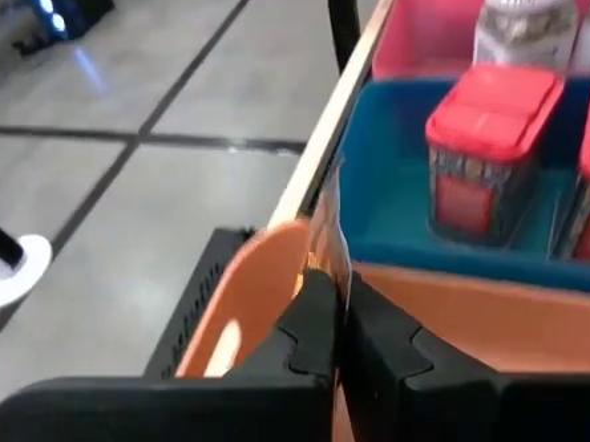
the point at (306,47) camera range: 82.3 in
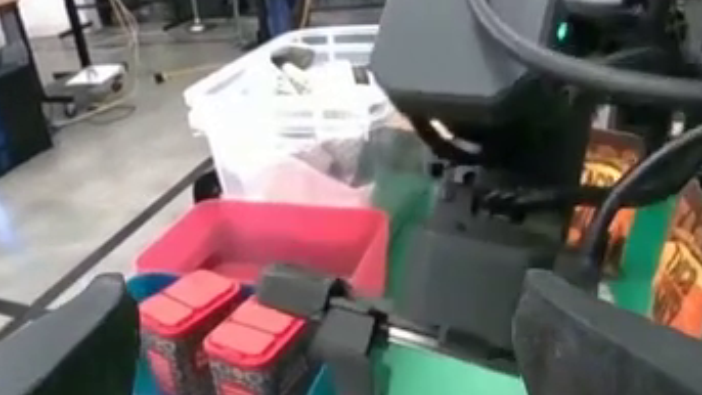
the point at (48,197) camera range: 112.9 in
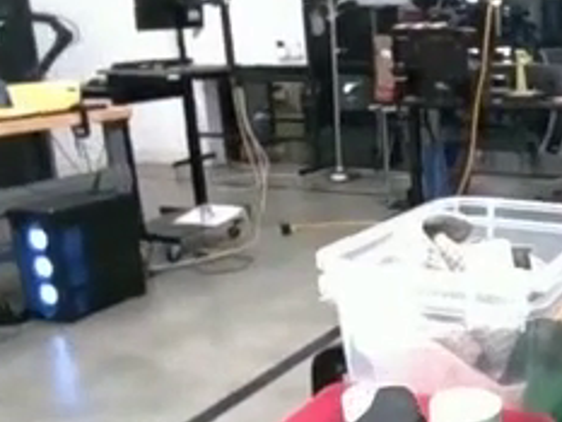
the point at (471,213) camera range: 30.0 in
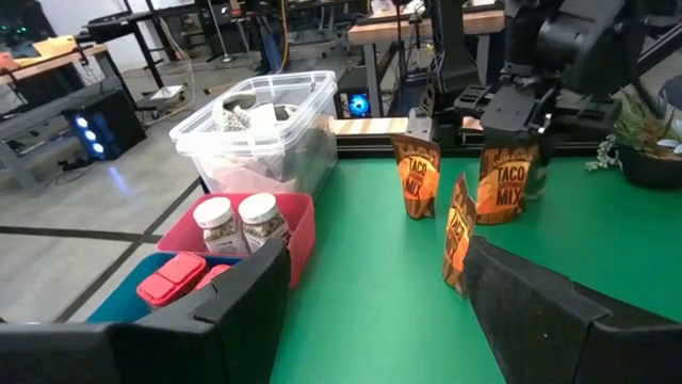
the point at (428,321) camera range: 14.7 in
